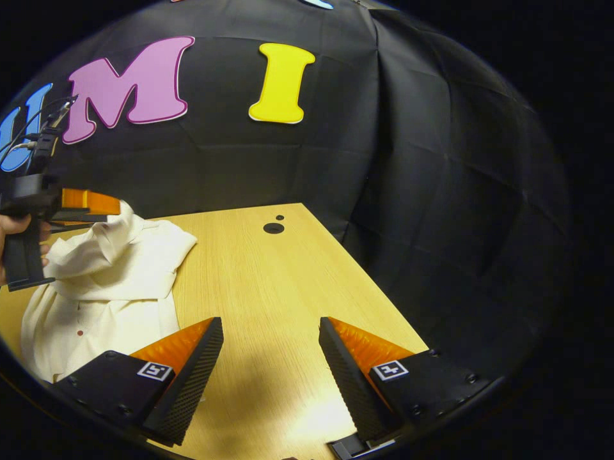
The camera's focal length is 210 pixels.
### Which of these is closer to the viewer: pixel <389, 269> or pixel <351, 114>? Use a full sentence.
In this photo, of pixel <389, 269> and pixel <351, 114>, the one closer to the camera is pixel <351, 114>.

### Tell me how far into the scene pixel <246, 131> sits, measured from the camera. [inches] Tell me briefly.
Pixel <246, 131> has a depth from the camera of 18.8 inches.

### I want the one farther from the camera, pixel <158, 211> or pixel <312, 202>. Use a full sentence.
Measured from the camera, the farther of pixel <158, 211> and pixel <312, 202> is pixel <312, 202>.

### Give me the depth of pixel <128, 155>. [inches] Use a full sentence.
The estimated depth of pixel <128, 155> from the camera is 13.5 inches.

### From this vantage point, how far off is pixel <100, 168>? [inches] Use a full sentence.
From the viewpoint of this photo, pixel <100, 168> is 12.1 inches away.

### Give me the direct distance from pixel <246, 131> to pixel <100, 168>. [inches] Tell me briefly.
The estimated distance from pixel <100, 168> to pixel <246, 131> is 17.1 inches.

